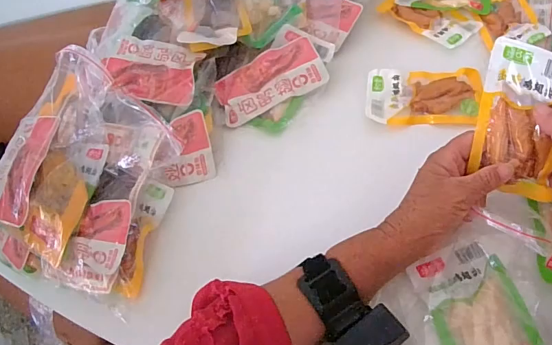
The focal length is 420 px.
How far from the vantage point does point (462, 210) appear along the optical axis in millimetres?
308

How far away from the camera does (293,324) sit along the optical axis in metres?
0.307

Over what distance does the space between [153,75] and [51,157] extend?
6.36 inches

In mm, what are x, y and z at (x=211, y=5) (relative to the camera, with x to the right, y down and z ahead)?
(-94, -208, 511)

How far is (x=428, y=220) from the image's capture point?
0.310m

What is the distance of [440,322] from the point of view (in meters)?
0.309

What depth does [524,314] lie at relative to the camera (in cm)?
28.8

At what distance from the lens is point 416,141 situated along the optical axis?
1.391 feet

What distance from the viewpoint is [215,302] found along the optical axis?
12.38 inches

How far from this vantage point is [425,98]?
0.441 meters

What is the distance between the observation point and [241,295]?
311 mm

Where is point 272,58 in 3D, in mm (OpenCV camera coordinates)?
(-9, -139, 513)

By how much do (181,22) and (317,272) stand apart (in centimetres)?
37.5

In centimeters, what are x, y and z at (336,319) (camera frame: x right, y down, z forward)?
(4.2, 11.3, 31.1)
